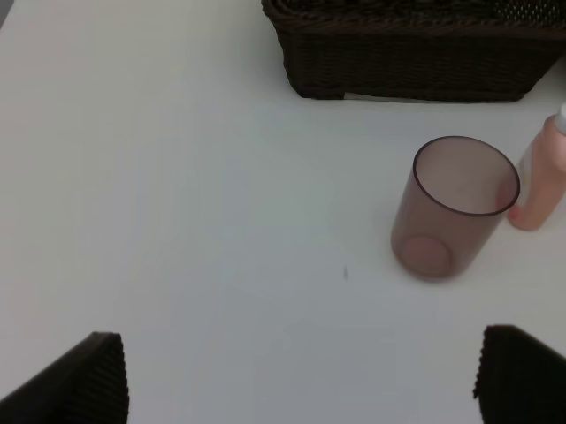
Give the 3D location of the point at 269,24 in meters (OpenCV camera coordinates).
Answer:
(-0.015, -0.219, 0.642)

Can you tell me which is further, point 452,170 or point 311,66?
point 311,66

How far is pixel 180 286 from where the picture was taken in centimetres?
42.3

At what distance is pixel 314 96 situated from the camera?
1.829 feet

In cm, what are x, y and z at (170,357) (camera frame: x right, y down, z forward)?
(-8.0, 10.7, 38.7)

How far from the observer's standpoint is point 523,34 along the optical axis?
0.465 metres

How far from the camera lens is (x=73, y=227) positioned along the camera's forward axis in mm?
453

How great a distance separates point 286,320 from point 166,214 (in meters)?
0.142

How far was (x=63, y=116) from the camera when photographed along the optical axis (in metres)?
0.535

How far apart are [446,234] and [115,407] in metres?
0.305

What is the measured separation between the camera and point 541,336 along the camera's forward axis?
1.347ft

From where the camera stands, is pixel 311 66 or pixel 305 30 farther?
pixel 311 66

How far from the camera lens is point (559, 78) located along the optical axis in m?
0.597

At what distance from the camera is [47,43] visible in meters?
0.603

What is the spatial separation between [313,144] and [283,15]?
0.403 feet

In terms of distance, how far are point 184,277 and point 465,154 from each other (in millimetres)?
234

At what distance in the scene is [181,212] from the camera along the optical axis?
1.535 ft

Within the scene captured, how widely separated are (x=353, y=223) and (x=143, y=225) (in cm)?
18.0

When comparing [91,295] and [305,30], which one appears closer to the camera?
[91,295]

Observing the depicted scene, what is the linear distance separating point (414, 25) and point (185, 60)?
0.258 meters

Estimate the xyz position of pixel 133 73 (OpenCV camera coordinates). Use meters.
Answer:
(-0.158, -0.144, 0.579)

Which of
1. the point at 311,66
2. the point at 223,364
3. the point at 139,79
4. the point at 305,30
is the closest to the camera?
the point at 223,364

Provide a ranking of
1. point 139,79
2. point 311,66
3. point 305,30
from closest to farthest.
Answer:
point 305,30 → point 311,66 → point 139,79
